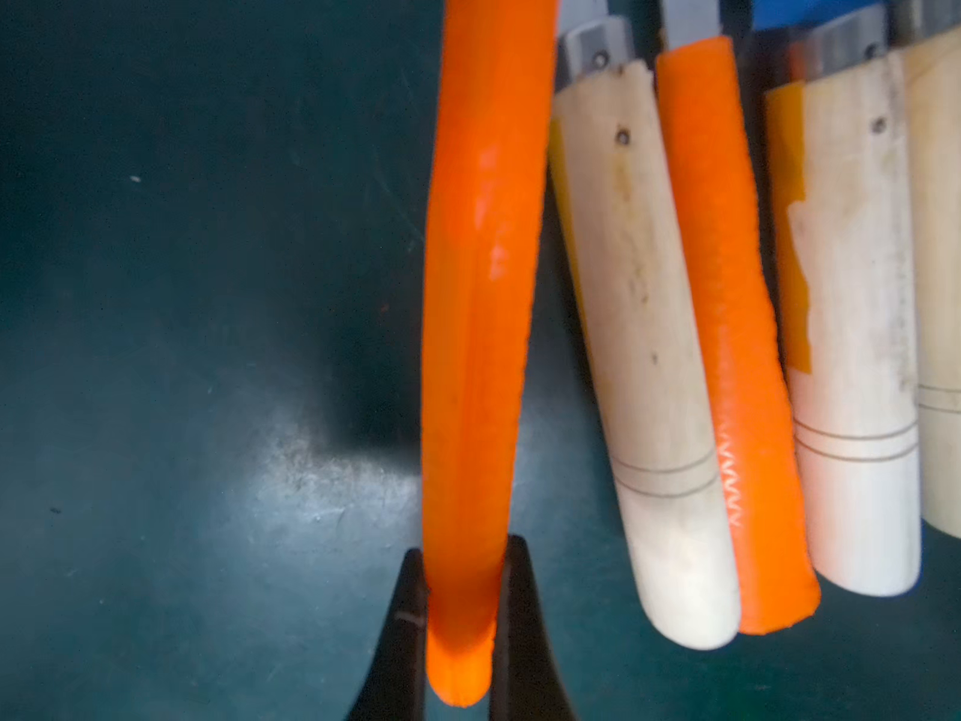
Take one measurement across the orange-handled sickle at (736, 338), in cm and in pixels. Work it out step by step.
True size ≈ 13.8 cm
Opposite edges: (691, 44), (782, 627)
Size in the image = √((782 - 691)² + (627 - 44)²) = 590 px
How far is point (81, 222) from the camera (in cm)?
9.2
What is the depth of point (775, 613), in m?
0.11
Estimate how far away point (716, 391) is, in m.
0.10
